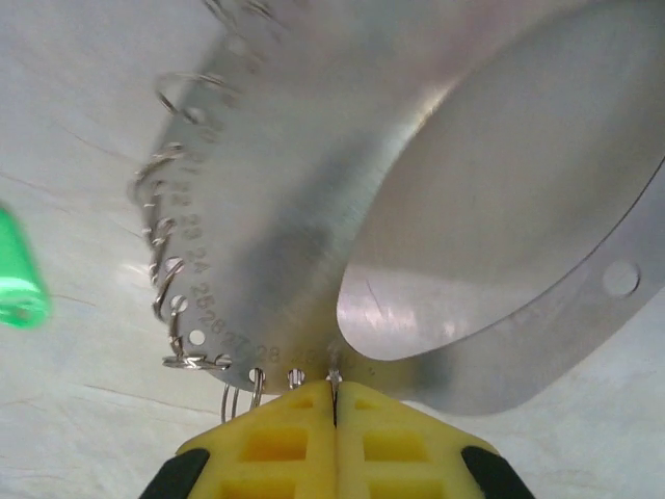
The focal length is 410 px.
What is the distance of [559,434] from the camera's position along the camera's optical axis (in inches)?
5.78

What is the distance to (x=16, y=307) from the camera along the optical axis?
15.2cm

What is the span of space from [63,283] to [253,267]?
78mm

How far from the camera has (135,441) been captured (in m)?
0.170

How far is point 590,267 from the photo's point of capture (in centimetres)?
12.8

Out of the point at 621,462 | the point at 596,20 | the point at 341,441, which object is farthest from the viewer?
the point at 621,462

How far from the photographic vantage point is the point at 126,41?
121 mm

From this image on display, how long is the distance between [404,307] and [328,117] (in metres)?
0.066

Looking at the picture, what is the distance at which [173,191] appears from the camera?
0.127 meters

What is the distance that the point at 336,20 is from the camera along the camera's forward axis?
11.4cm

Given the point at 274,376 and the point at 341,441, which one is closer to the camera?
the point at 341,441

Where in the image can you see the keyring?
[160, 247]

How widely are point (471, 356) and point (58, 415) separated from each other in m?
0.168

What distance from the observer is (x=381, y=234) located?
132 mm

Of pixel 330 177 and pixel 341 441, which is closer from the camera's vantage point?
pixel 341 441

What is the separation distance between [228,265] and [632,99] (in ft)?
0.411

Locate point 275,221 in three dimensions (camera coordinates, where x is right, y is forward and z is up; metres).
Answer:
(-0.016, 0.126, 0.009)

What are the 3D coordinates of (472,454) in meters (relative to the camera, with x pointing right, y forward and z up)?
(0.022, 0.061, -0.031)
